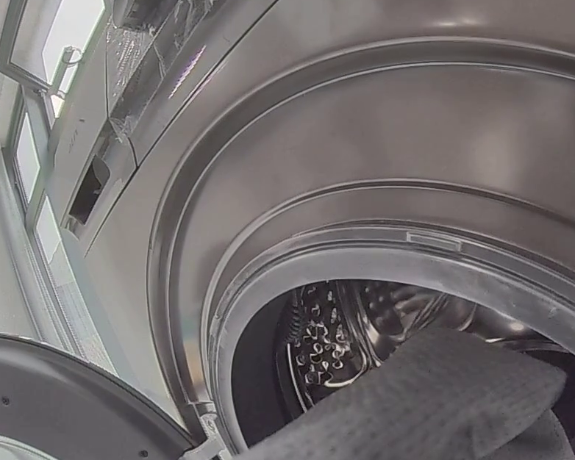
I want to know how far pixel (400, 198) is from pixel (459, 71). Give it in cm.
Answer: 5.2 cm
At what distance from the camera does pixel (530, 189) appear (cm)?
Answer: 10.6 cm
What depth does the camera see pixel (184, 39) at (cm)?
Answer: 18.6 cm
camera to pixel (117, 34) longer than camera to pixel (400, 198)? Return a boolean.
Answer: True
